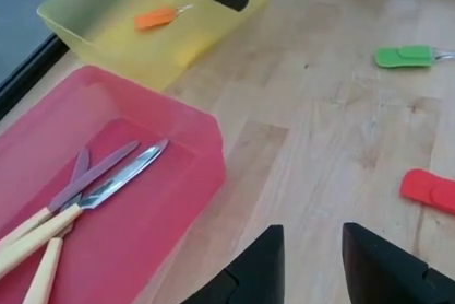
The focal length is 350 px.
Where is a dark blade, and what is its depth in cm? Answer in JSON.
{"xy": [107, 163], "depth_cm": 36.6}
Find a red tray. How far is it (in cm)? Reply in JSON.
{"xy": [97, 112], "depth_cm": 38.6}
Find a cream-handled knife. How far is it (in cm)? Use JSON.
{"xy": [3, 262], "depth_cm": 30.1}
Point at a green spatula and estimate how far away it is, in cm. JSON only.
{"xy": [416, 55], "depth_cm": 39.1}
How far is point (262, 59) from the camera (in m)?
0.43
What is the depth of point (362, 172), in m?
0.33
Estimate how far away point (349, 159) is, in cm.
33.9
